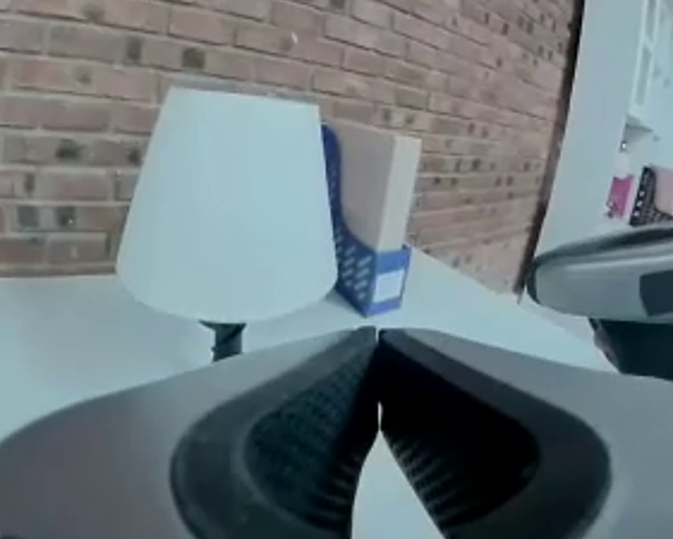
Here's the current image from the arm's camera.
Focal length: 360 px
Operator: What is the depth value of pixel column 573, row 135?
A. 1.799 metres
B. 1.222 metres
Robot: B. 1.222 metres
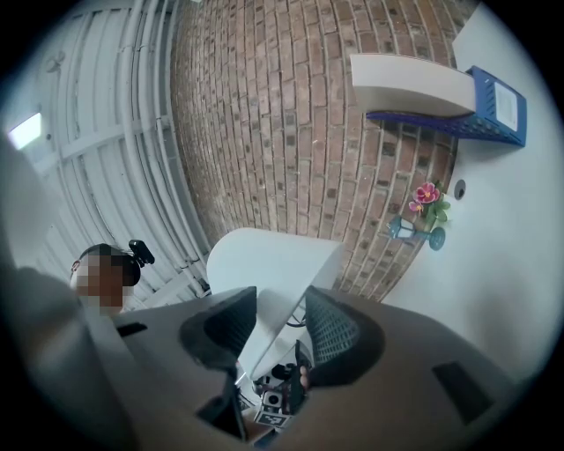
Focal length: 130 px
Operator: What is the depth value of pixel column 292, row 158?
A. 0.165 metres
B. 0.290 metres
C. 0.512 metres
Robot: C. 0.512 metres
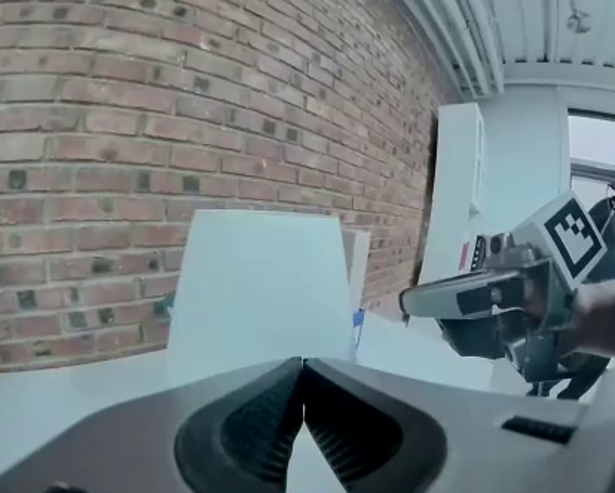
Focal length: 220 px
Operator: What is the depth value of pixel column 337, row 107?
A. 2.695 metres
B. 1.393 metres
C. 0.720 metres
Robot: C. 0.720 metres
